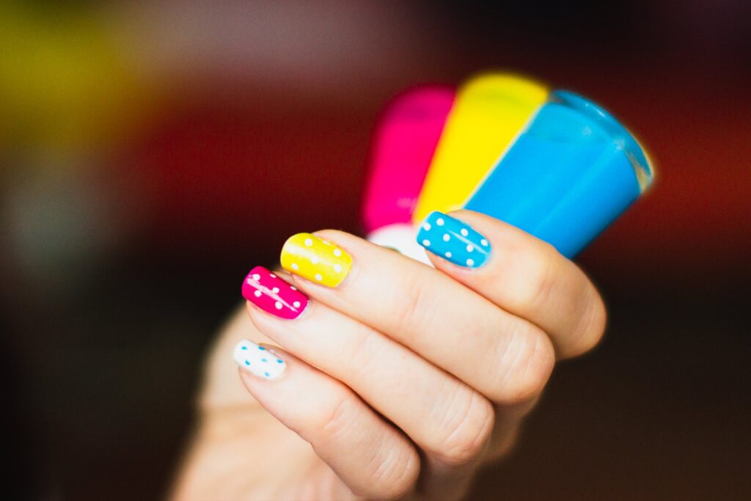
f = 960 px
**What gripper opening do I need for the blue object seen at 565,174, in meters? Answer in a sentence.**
The width across the blue object seen at 565,174 works out to 0.025 m.

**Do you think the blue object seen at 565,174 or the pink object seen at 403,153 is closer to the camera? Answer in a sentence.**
The nearer to the camera, of the blue object seen at 565,174 and the pink object seen at 403,153, is the blue object.

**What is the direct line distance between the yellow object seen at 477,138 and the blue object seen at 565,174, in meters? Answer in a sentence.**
The blue object seen at 565,174 lies at a distance from the yellow object seen at 477,138 of about 0.025 m.

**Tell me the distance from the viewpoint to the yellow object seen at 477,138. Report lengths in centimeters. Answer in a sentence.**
From where the picture was taken, the yellow object seen at 477,138 is about 19.5 cm away.

